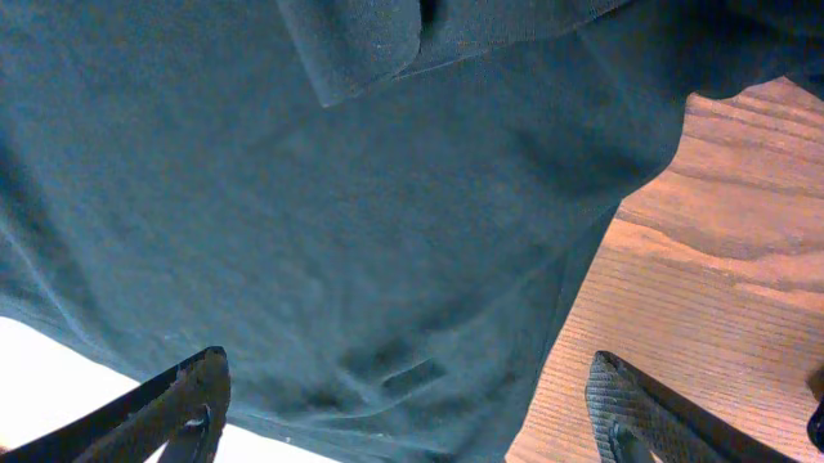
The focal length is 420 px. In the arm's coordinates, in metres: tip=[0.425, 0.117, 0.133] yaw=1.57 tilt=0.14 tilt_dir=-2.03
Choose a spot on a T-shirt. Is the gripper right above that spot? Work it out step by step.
T-shirt: pixel (322, 220)
Spot straight below the gripper: (441, 199)
Gap right in the image: about -0.069 m
Gap up in the image: about -0.017 m
Image right, in the arm's axes = (cos(yaw), sin(yaw)) = (cos(1.57), sin(1.57)) = (0.001, 1.000)
Image up, in the arm's axes = (-sin(yaw), cos(yaw)) = (-1.000, 0.001)
Move = gap right * image right + gap up * image up = -0.069 * (0.001, 1.000) + (-0.017) * (-1.000, 0.001) = (0.017, -0.069) m
Goal = tip + move = (0.425, 0.117) + (0.017, -0.069) = (0.442, 0.048) m
Distance to move = sqrt(0.017^2 + (-0.069)^2) = 0.071 m
Lined up (within 0.02 m)? 0.071 >= 0.02, so no
